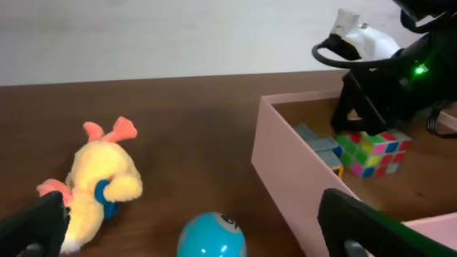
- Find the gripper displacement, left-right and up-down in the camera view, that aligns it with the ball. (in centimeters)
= right 1, down 11
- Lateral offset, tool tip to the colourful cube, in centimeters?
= right 22
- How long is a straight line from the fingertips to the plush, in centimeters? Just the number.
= 20
